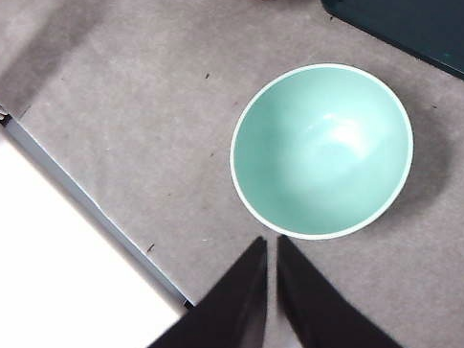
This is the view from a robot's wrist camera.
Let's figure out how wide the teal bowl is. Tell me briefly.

Looks like 12.1 cm.

